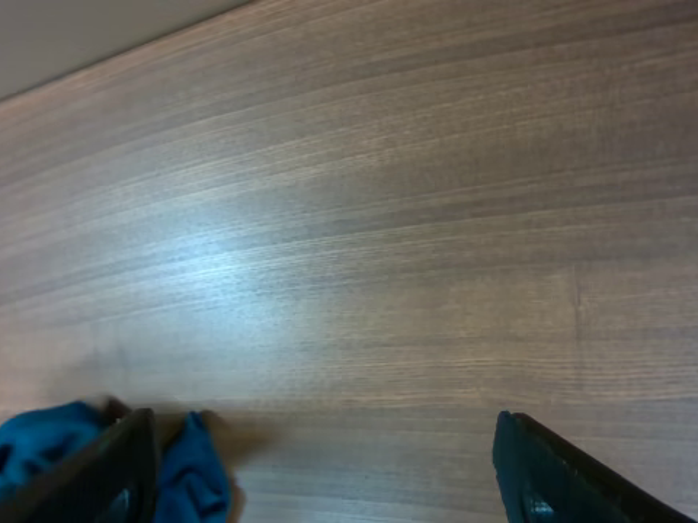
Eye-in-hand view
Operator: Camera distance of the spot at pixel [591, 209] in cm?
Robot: 35.2
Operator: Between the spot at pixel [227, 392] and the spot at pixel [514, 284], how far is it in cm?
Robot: 28.4
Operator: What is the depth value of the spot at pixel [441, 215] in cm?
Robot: 38.8
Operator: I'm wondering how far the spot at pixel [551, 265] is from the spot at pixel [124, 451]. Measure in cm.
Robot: 34.4
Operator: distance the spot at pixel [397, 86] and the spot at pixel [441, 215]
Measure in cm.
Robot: 11.6
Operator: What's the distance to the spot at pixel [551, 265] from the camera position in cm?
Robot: 36.1
